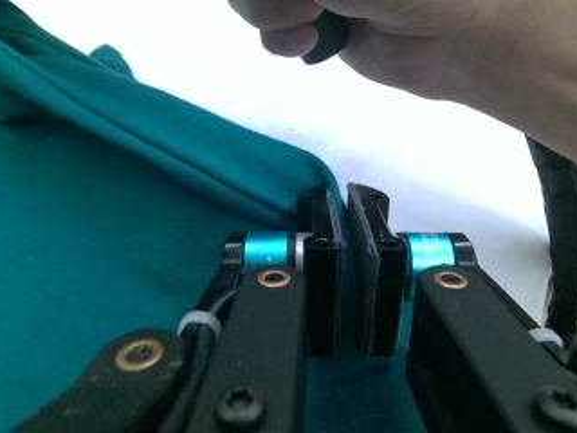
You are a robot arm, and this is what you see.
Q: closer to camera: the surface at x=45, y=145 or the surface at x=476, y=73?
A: surface at x=476, y=73
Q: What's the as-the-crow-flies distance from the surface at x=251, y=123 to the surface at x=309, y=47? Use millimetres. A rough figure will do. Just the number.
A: 76
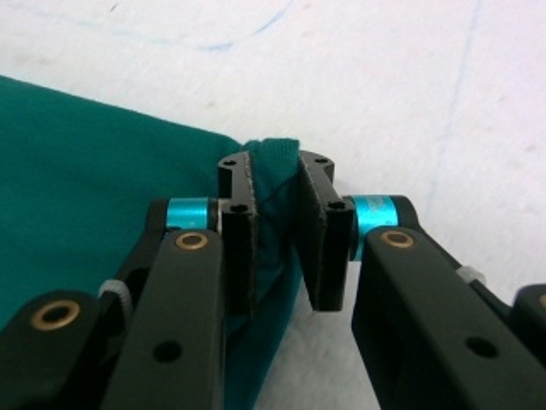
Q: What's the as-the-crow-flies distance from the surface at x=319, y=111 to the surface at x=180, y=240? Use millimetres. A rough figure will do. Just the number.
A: 82
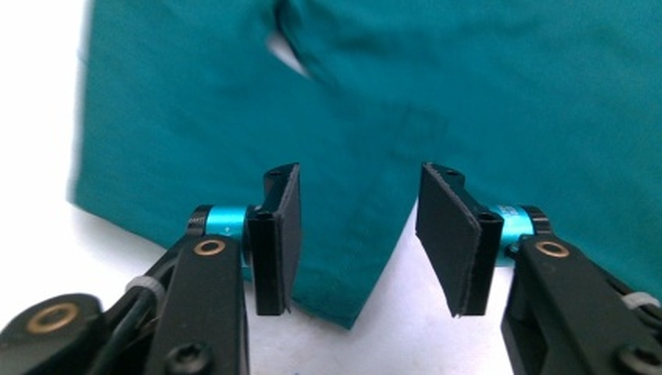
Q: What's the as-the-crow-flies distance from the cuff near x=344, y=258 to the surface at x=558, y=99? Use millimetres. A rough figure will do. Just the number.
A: 145
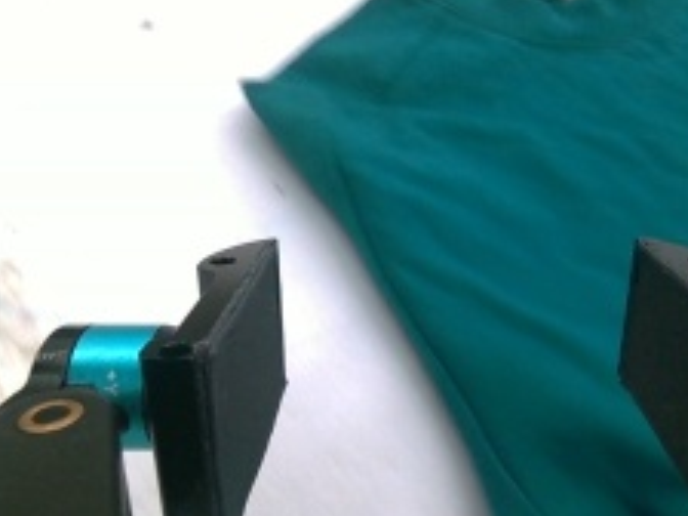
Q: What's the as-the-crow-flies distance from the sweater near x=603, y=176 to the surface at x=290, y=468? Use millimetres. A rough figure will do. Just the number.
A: 135
